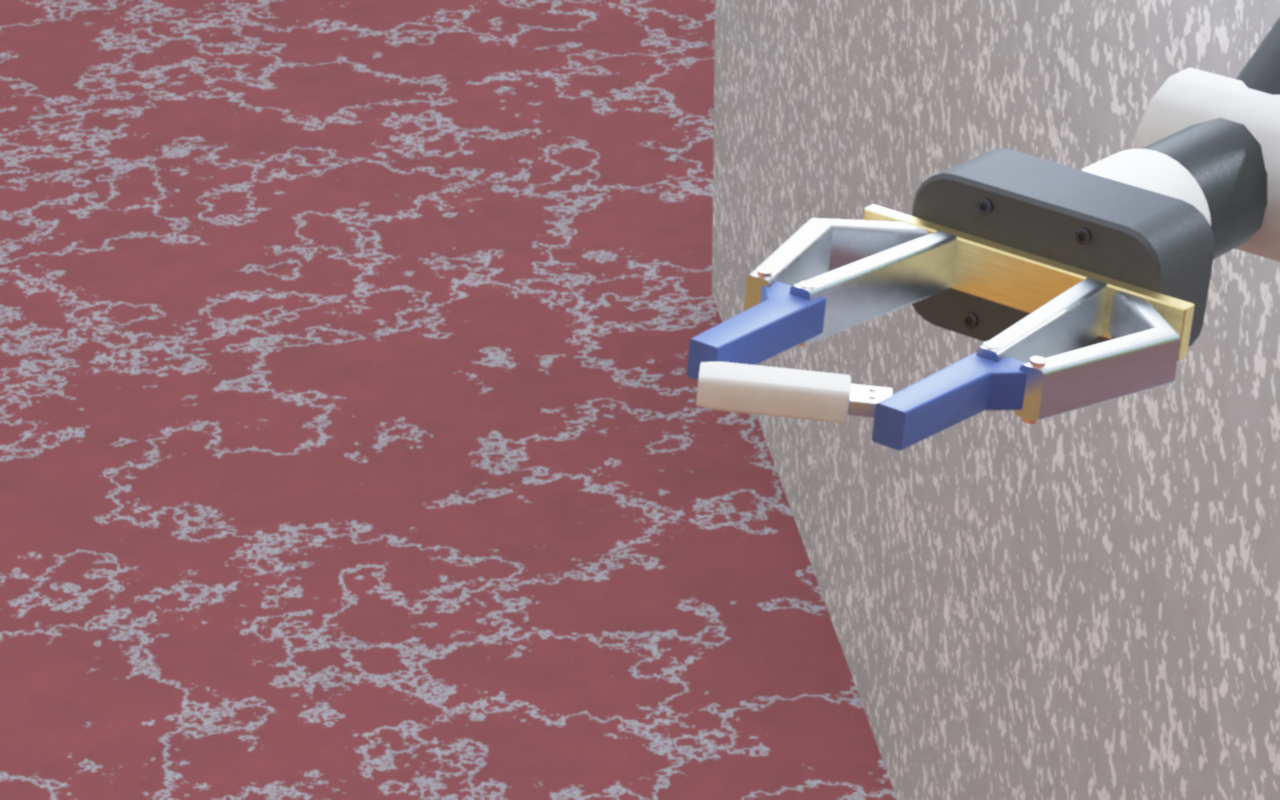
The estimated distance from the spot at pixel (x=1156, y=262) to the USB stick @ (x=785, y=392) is 0.14 m.
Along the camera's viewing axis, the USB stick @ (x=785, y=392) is 0.99 m out.
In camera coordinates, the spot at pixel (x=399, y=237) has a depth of 3.41 m.
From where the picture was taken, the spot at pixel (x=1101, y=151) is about 1.83 m away.
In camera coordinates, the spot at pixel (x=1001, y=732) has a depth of 2.14 m.
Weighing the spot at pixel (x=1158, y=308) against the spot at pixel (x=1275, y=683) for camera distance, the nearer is the spot at pixel (x=1158, y=308).
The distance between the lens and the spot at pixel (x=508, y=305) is 3.26 m.
